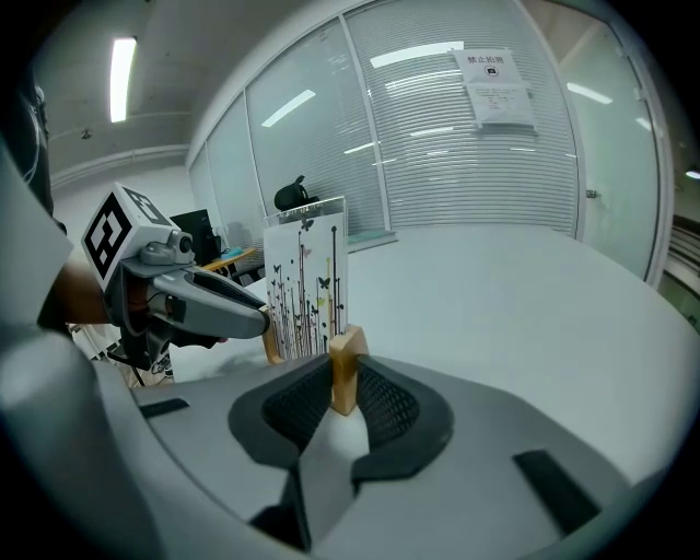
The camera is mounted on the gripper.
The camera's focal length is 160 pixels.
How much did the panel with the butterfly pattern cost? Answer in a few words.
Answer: Can't tell from the photo.
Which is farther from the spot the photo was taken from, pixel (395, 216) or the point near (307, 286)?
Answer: pixel (395, 216)
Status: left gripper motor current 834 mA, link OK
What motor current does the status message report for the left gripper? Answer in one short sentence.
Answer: The left gripper motor current is 834 mA.
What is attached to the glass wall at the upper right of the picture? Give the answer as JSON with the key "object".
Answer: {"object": "white paper sign"}
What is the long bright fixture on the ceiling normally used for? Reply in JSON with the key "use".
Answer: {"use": "lighting the room"}
